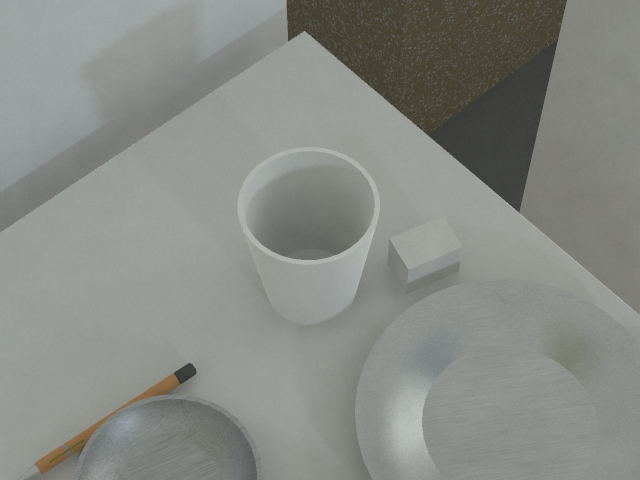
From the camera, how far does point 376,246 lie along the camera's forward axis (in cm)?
79.3

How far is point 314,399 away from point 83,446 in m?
0.138

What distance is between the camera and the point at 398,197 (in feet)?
2.670

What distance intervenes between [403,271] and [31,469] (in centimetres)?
25.1

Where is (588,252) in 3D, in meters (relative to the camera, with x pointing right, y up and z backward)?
(0.315, -0.015, -1.443)

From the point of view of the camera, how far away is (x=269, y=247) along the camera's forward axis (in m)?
0.762

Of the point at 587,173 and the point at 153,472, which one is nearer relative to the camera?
the point at 153,472

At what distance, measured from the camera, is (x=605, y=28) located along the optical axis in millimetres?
1182

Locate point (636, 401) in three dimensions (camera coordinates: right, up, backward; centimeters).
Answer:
(18.5, -9.4, -71.7)

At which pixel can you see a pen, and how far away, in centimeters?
(87, 433), 71.5 centimeters

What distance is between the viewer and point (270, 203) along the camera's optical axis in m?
0.740

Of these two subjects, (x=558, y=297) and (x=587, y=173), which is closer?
(x=558, y=297)

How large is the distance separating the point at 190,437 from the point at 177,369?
1.91 inches

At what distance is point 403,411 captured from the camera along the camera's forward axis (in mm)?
720

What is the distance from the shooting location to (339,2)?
1818 mm

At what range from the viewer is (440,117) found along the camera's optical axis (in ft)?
6.536

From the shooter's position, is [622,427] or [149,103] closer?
[622,427]

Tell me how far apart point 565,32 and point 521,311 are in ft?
1.833
